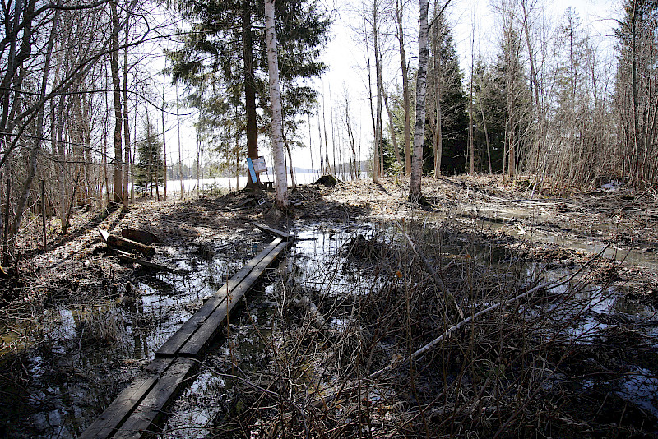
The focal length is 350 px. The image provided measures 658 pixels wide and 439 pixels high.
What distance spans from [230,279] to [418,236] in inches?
103

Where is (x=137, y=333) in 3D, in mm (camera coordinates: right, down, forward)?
(-1840, 1096, 3346)

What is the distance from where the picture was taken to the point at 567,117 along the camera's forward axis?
13875mm

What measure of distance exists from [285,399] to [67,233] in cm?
810

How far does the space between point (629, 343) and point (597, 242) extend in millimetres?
4020

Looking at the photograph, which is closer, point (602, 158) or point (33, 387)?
point (33, 387)

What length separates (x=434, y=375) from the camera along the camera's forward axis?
2619 mm

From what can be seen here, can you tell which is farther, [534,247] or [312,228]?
[312,228]

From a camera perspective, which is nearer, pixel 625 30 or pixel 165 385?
pixel 165 385

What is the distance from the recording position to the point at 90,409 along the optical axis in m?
2.25

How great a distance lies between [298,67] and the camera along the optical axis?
51.5 ft

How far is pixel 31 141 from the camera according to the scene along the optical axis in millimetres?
4551

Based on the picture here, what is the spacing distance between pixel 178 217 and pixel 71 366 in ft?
25.6

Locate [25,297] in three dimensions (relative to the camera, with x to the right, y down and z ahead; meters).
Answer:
(-3.67, 0.94, 4.20)

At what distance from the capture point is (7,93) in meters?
3.78

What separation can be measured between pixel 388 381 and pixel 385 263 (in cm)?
197

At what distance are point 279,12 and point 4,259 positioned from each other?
41.3 feet

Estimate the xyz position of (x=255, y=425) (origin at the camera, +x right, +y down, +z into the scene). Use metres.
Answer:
(-0.41, 1.16, 1.96)

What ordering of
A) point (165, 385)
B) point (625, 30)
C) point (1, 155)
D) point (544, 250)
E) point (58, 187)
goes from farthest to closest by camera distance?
point (625, 30) > point (58, 187) > point (544, 250) > point (1, 155) > point (165, 385)

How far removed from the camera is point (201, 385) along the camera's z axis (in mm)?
2576

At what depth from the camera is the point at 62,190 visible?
6.89 metres

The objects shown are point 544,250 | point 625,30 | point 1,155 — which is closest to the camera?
point 1,155

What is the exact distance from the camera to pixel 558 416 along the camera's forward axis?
2033 mm
